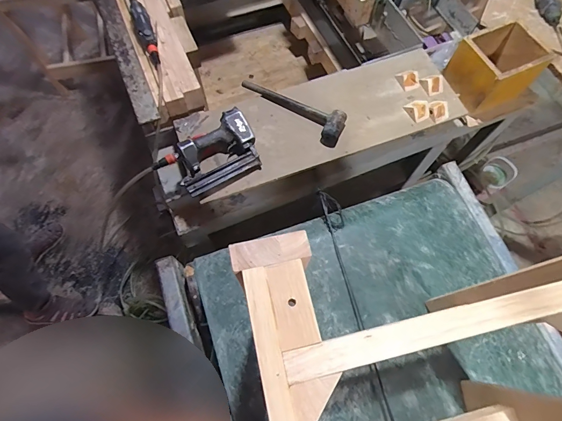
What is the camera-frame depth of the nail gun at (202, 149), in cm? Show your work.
Edge pixels: (173, 191), (254, 136)
Physical span across the line of sight ≈ 26.2 cm
Span in pixels = √((254 - 173)² + (191 - 136)²) = 98 px
Focal length ≈ 340 px
Distance = focal length × physical span / span in pixels = 340 × 26.2 / 98 = 90.9 cm
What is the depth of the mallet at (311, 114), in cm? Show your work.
Edge pixels: (241, 85), (346, 119)
Physical span across the line of sight ≈ 32.4 cm
Span in pixels = √((346 - 241)² + (119 - 85)²) = 110 px
Distance = focal length × physical span / span in pixels = 340 × 32.4 / 110 = 100.1 cm
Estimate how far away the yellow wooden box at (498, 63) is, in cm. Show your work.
Edge pixels: (454, 92), (534, 37)
Physical span across the line of sight ≈ 30.2 cm
Span in pixels = √((534 - 454)² + (92 - 37)²) = 97 px
Distance = focal length × physical span / span in pixels = 340 × 30.2 / 97 = 105.9 cm
